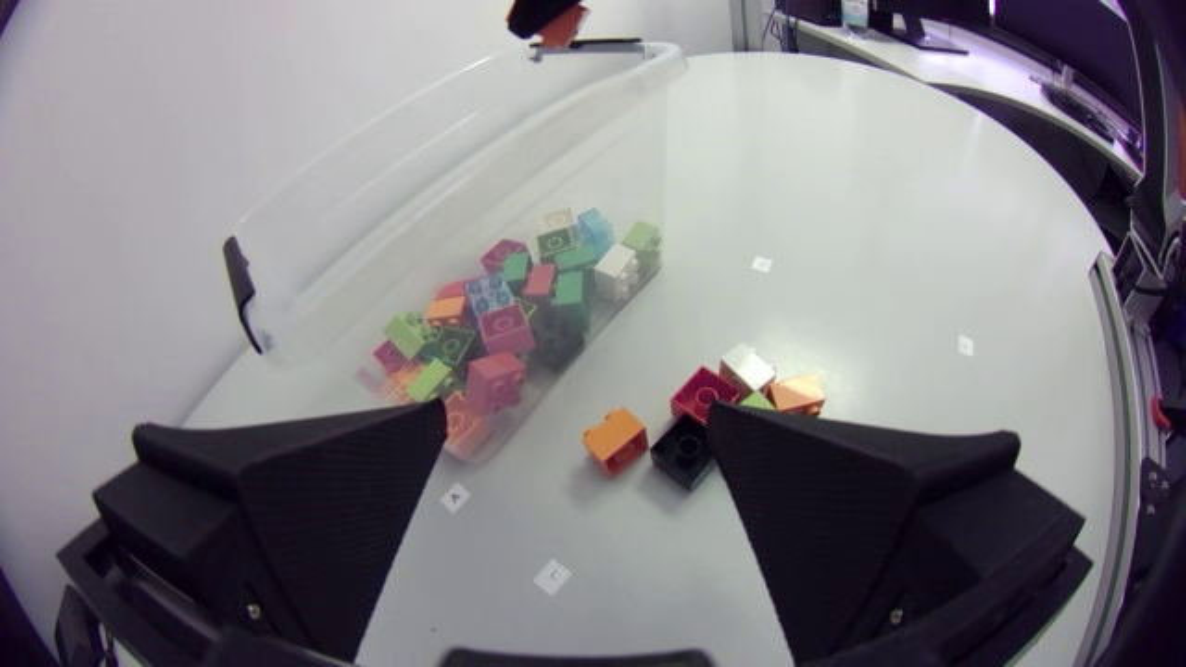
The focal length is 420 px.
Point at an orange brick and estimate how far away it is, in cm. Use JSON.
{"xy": [616, 438], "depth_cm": 22.3}
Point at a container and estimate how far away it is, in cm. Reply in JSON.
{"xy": [512, 158], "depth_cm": 16.3}
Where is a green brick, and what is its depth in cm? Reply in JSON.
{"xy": [434, 382], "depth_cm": 19.4}
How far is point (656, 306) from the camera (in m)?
0.32
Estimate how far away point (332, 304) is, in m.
0.12
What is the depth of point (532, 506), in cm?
23.4
